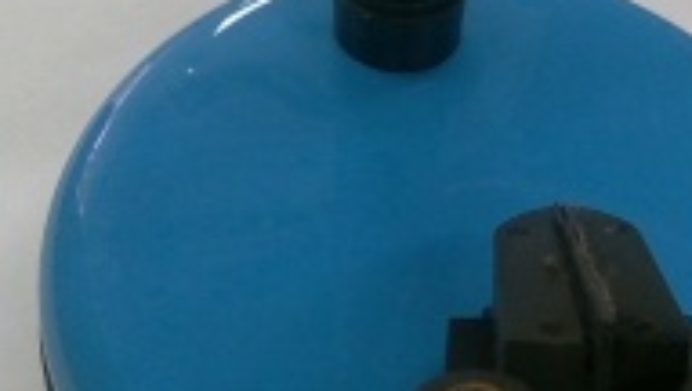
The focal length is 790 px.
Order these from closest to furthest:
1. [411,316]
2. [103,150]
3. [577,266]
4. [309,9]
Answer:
[577,266]
[411,316]
[103,150]
[309,9]

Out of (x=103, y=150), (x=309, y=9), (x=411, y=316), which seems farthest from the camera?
(x=309, y=9)

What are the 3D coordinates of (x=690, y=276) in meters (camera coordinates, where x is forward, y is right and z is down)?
(0.118, 0.055, 0.013)

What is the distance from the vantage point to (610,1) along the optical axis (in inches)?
6.31

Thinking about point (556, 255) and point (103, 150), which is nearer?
point (556, 255)

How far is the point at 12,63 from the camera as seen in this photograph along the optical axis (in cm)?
18.8

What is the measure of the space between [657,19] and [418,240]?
76mm

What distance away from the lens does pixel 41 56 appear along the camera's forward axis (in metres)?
0.19

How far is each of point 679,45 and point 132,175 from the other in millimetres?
106

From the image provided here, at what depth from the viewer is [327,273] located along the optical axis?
120 mm

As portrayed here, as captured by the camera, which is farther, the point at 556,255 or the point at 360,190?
the point at 360,190

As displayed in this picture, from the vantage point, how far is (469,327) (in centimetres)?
9.4

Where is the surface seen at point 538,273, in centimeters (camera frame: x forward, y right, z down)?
(8.9, 2.2, 0.9)

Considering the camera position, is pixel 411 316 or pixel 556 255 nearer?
pixel 556 255

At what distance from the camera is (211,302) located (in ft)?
0.39

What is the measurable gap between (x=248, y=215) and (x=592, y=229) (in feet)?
0.18

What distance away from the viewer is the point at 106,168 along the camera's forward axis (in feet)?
0.45

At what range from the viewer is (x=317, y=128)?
0.14 m

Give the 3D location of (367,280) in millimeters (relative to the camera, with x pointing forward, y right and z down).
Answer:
(119, 4, 13)

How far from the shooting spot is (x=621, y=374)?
0.07 m

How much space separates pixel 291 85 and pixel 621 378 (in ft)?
0.29

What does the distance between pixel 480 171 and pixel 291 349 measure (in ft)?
0.14
